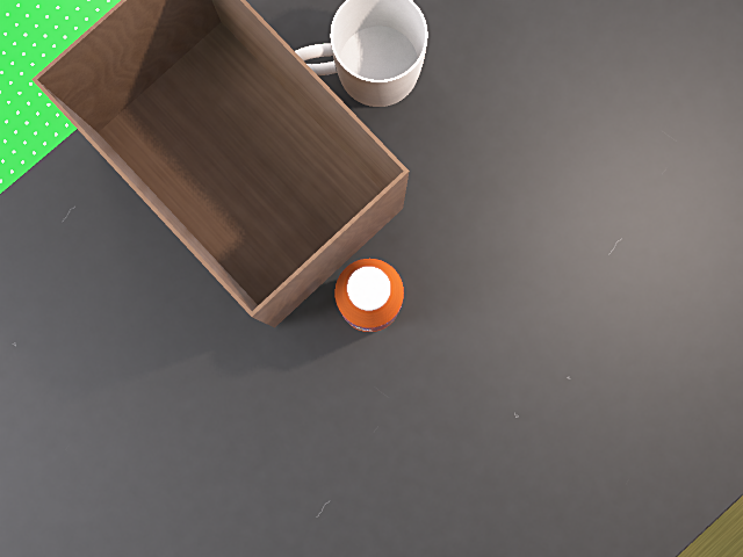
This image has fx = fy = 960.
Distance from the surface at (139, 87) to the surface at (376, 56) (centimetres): 20.1cm
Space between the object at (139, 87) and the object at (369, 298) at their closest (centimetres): 1.2cm
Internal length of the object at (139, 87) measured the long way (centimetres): 22.1cm
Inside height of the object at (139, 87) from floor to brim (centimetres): 14.7cm
